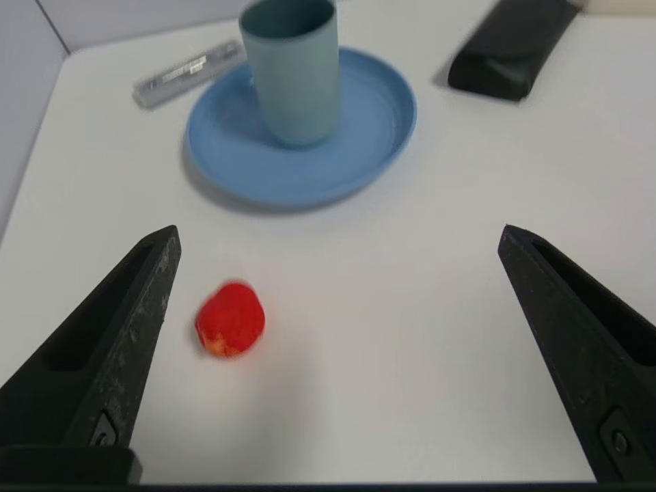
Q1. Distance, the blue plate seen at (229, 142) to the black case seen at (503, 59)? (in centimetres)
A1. 24.9

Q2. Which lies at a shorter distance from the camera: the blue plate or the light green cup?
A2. light green cup

